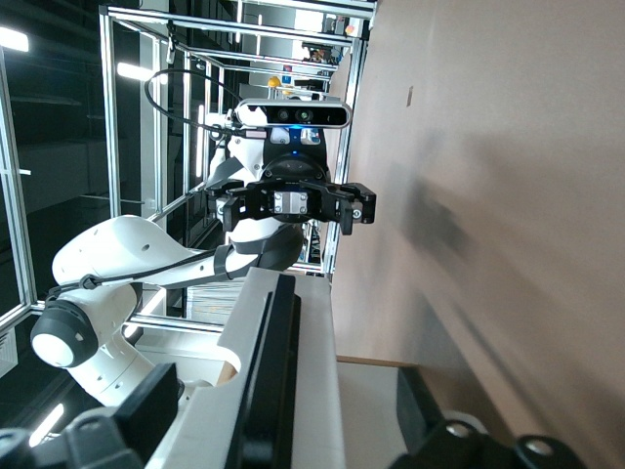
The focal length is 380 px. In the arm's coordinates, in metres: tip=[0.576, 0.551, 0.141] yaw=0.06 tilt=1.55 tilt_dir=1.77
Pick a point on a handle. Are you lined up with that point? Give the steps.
Handle: pixel (273, 391)
Going straight down, the gripper lands at: (605, 402)
Error right in the image ~ -0.019 m
Error up in the image ~ 0.011 m
Image right, in the arm's axes = (cos(yaw), sin(yaw)) = (cos(0.06), sin(0.06)) = (0.998, 0.060)
Image up, in the arm's axes = (-sin(yaw), cos(yaw)) = (-0.060, 0.998)
Move = error right * image right + error up * image up = -0.019 * (0.998, 0.060) + 0.011 * (-0.060, 0.998) = (-0.020, 0.010) m
New position = tip + move = (0.576, 0.551) + (-0.020, 0.010) = (0.556, 0.561) m
Length of the move = sqrt((-0.020)**2 + 0.010**2) = 0.022 m
Lined up (within 0.02 m)? 0.022 >= 0.02, so no
